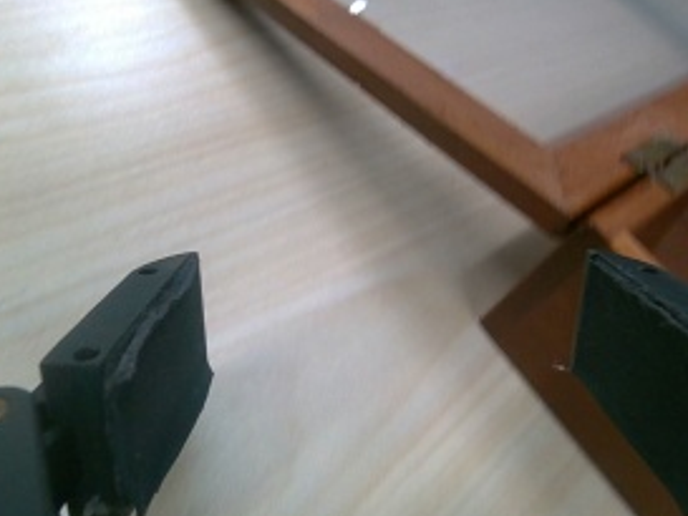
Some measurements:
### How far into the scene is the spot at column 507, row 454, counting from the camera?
Somewhere near 140 millimeters.

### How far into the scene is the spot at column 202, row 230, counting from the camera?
Somewhere near 149 millimeters.

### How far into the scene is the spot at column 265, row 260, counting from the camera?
Somewhere near 149 millimeters.

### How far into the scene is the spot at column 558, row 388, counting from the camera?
Somewhere near 145 millimeters.

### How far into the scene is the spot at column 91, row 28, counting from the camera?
Somewhere near 177 millimeters.

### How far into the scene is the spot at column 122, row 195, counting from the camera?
Somewhere near 147 millimeters.

